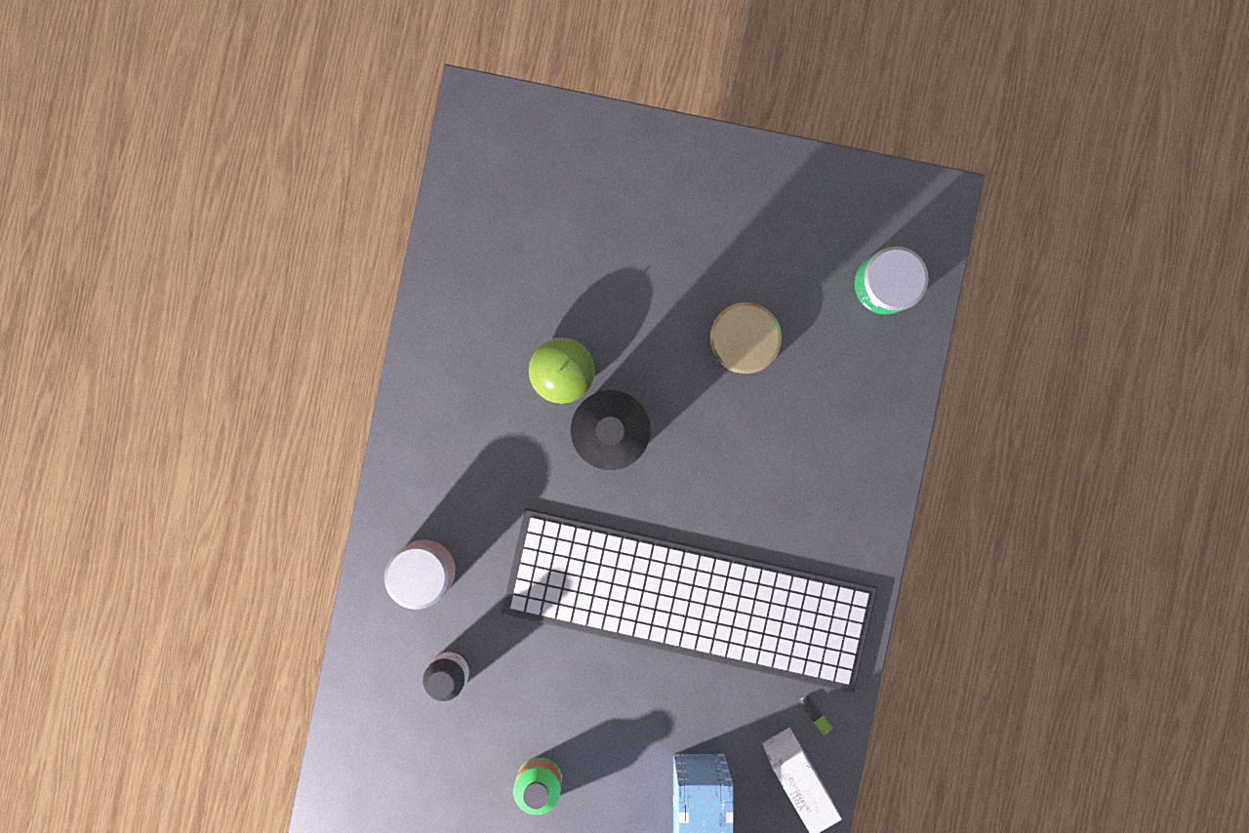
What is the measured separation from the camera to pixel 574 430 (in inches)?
91.22

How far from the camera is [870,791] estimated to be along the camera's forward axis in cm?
340.9

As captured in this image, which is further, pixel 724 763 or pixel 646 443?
pixel 724 763

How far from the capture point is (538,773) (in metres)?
2.475

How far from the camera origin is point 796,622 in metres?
2.541

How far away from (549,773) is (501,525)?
0.996 ft

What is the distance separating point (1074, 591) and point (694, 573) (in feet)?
3.547

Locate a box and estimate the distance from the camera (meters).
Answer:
(801, 781), 2.372 meters

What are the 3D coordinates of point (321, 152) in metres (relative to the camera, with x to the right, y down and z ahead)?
(-0.486, -0.423, 3.405)

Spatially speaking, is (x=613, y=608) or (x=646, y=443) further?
(x=613, y=608)

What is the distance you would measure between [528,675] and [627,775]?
171mm

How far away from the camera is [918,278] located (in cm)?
244.7

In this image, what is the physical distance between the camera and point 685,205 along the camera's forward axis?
8.387 ft

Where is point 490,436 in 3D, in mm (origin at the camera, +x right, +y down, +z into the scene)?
(-162, 24, 2558)

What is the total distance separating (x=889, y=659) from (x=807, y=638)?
0.900 meters

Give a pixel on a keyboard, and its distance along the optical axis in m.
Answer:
(689,600), 2.544 m

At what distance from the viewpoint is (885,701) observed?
340.9 cm

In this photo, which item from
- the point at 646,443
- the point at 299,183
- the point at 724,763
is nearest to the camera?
the point at 646,443

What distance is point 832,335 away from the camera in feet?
8.389
